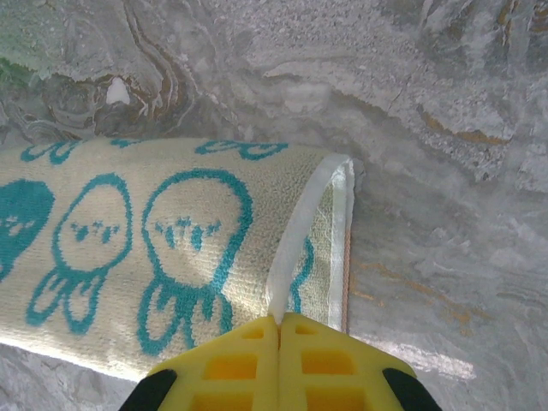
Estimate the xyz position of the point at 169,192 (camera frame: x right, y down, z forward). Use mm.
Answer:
(-40, -5, 127)

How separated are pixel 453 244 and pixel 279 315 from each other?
4.01 inches

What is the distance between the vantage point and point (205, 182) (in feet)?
0.40

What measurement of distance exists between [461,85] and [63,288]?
0.19m

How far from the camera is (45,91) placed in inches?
9.90

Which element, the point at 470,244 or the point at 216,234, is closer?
the point at 216,234

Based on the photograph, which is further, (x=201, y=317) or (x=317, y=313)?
(x=317, y=313)

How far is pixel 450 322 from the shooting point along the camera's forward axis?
152mm

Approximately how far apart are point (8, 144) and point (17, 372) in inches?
7.72

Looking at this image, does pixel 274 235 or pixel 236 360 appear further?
pixel 274 235

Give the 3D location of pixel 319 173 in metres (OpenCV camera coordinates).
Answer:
(0.015, -0.011, 0.112)

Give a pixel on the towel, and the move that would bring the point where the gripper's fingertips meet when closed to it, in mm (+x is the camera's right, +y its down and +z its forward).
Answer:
(172, 232), offset (-38, -26, 26)

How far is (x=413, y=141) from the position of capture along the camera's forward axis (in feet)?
0.51

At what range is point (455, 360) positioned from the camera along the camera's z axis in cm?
15.2

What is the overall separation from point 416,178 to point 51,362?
30.6 centimetres

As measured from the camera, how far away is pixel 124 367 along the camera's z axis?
0.11 m

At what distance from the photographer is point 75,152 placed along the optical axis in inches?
6.71

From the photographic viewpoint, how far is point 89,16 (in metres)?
0.23
